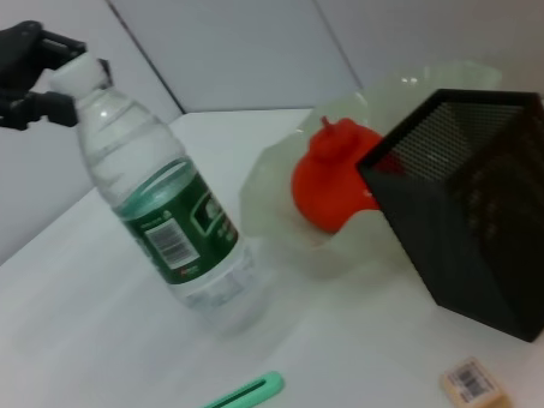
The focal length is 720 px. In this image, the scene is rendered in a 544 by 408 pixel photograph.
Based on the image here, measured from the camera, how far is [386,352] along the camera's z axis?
43.9 centimetres

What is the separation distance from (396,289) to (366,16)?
27.8cm

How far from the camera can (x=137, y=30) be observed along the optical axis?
98.6cm

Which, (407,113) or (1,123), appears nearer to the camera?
(1,123)

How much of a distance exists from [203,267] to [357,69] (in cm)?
30.0

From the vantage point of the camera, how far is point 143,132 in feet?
1.550

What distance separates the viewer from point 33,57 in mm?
477

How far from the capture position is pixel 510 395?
37.1cm

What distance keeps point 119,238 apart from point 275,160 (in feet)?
0.867

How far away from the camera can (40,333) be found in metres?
0.713

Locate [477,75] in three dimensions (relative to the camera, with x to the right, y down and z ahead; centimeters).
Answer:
(15.0, -9.5, 54.1)

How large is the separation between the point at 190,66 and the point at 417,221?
2.034ft

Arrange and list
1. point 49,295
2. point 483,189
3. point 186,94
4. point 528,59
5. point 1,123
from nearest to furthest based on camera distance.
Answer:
point 483,189
point 1,123
point 528,59
point 49,295
point 186,94

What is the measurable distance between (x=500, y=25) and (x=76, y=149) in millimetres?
621

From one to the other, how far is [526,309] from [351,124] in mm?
214

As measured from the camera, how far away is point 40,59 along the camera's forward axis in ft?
1.579

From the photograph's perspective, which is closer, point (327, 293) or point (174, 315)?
point (327, 293)

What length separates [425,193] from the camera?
0.360 meters

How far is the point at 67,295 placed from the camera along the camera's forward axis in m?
0.748

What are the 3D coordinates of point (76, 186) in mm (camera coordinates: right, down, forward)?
(-270, -24, 994)

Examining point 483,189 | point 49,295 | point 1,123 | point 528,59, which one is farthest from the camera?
point 49,295

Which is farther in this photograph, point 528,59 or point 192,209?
point 528,59

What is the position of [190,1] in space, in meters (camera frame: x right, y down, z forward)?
(-0.095, -0.236, 0.839)
